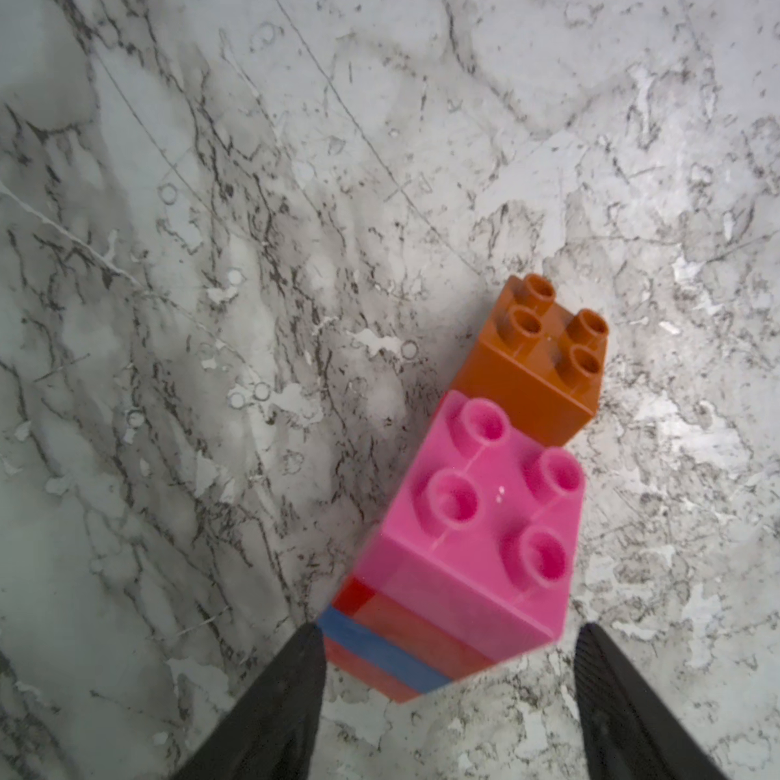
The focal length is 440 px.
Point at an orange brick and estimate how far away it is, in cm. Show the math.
Location: (548, 364)
Opposite edges: (484, 326), (599, 395)
Apparent size = √((599 - 484)² + (395 - 326)²) = 134 px
True size ≈ 3.0 cm
Distance = focal length × true size / apparent size = 440 × 3.0 / 134 = 9.9 cm
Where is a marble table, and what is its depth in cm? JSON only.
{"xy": [75, 337], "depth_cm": 12.7}
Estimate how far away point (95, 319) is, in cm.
12.6
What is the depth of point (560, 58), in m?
0.120
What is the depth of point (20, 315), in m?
0.126
